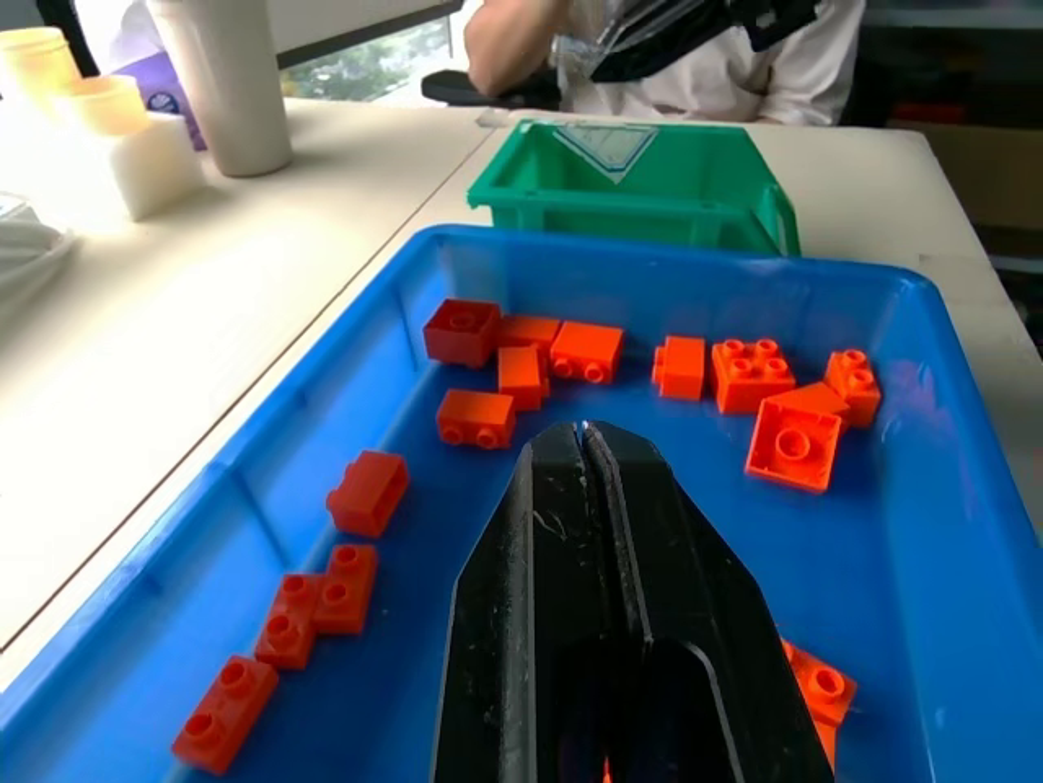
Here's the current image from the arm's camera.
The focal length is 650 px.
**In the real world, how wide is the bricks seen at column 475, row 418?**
32 mm

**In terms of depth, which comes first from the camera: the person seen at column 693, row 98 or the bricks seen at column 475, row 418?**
the bricks

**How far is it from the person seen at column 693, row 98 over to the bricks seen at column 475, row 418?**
743 mm

